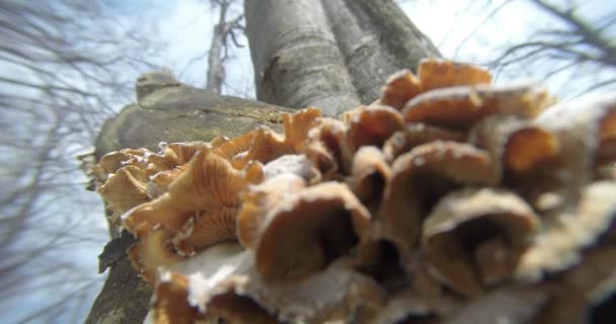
Along the camera's viewing axis, the brown mushroom cap at (x=474, y=104) is 93 mm out.
The straight-line distance between the brown mushroom cap at (x=474, y=104) and point (x=366, y=135) is 25 mm.
In this image, point (x=182, y=227) is behind point (x=442, y=247) by roughly 37 mm.
Point (x=366, y=135) appears at a camera distance of 105 mm.
Point (x=265, y=258) sits 96 mm from the camera.
Measured point to point, point (x=182, y=227) and point (x=265, y=258) are 37 mm apart.
